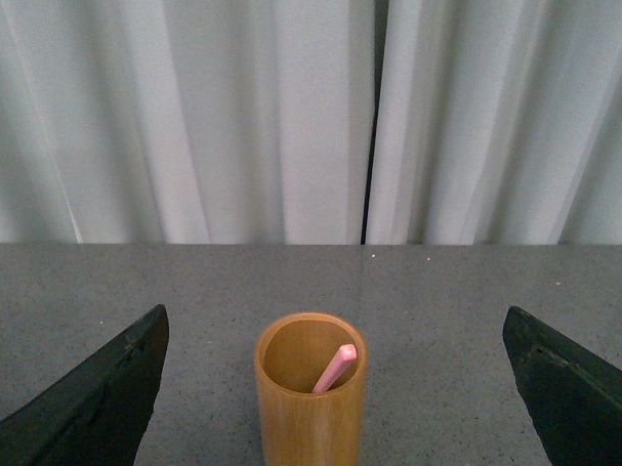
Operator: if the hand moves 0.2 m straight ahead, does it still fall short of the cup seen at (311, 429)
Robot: no
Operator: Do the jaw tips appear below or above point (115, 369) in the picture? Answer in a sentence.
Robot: In the picture, the jaw tips are above point (115, 369).
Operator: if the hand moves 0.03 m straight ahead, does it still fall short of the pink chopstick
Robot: yes
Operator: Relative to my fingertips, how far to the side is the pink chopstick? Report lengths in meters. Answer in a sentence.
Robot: My estimate is 0.018 m right.
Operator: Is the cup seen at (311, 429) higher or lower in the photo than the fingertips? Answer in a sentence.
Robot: In the photo, the cup seen at (311, 429) appears lower than the fingertips.
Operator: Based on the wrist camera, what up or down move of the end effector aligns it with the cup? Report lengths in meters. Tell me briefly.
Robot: 0.180 m down relative to the gripper axis.
